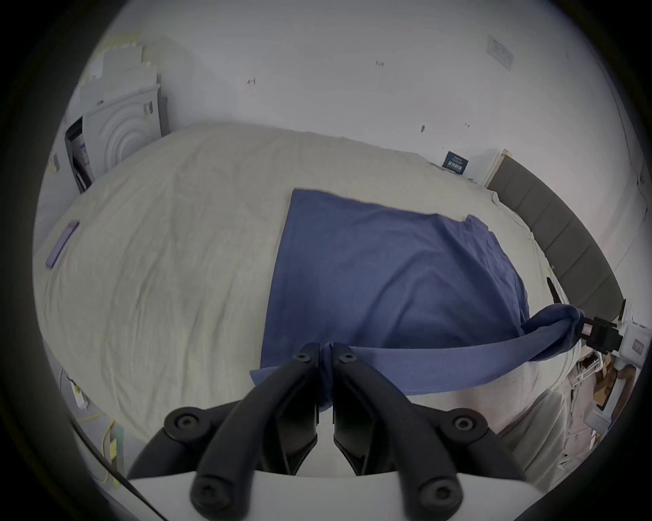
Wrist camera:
Q: Is the spot at pixel (212, 375) more in the foreground than the spot at pixel (253, 253)? (yes/no)
A: yes
Q: Distance between the spot at pixel (212, 375) and the spot at pixel (336, 306) please
Tell me briefly.
A: My estimate is 177 millimeters.
Q: What distance is the spot at pixel (336, 306) from the camera at? Tell me briefly.
A: It's roughly 251 millimeters from the lens.
Q: what depth is the spot at pixel (186, 367) at
Tell me briefly.
A: Its depth is about 161 millimeters.
Q: Is the spot at pixel (351, 303) in excess of 200 millimeters from the lens? (yes/no)
A: yes
Q: Please report the distance between the lens and the spot at pixel (204, 365). Tell me briefly.
A: Approximately 169 millimeters.
